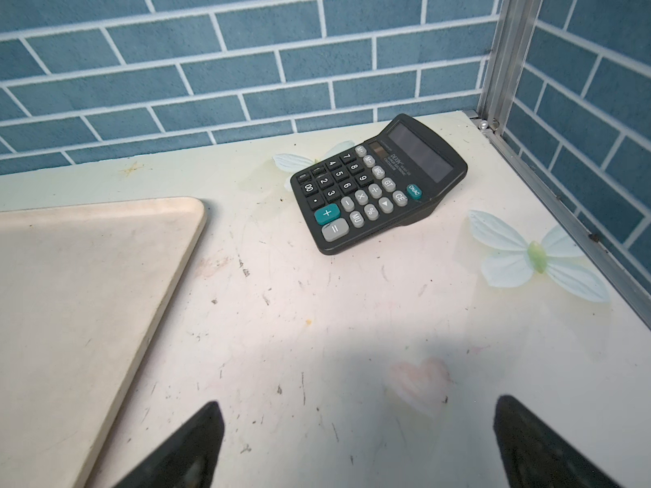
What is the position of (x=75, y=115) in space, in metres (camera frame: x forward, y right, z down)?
(0.425, -0.336, -0.164)

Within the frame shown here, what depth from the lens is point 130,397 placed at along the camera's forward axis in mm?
189

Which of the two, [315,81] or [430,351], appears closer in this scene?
[430,351]

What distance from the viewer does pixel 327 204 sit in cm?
26.6

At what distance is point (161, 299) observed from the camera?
0.224 meters

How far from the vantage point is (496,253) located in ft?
0.707

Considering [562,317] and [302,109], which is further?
[302,109]

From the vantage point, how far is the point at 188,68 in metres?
0.385

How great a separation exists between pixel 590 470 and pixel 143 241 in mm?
336

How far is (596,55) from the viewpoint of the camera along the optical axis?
9.60 inches

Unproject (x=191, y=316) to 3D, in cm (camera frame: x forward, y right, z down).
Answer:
(22.3, -10.1, 5.3)

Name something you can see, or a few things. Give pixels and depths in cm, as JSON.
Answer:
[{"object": "black calculator", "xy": [381, 186], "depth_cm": 25.9}]

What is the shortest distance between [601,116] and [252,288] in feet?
1.191

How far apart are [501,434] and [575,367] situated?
0.400 feet

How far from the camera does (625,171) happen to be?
226mm

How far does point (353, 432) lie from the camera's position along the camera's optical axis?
0.151m

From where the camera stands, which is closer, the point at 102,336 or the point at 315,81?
the point at 102,336

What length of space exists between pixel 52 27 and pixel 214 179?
0.765 feet
